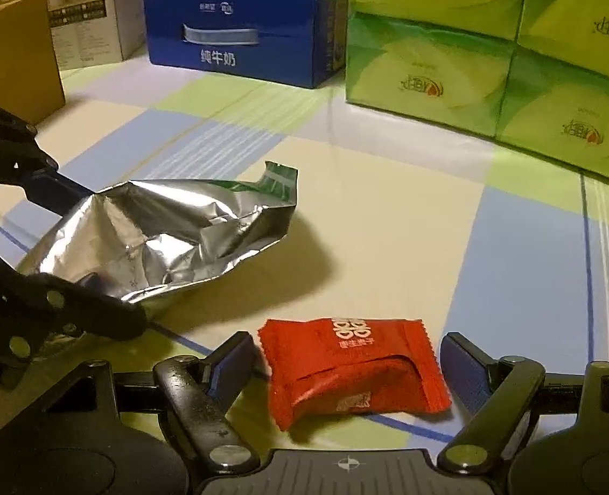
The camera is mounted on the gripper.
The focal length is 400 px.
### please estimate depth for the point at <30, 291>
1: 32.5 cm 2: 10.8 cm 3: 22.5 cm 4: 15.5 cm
2

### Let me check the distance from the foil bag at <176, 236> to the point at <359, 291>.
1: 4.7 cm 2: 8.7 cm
2

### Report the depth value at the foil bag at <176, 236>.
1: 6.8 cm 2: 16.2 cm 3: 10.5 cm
2

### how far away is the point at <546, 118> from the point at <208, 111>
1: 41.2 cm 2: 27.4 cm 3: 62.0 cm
2

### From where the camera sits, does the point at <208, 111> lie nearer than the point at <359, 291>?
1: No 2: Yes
1

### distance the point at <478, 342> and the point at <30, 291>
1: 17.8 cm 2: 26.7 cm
1

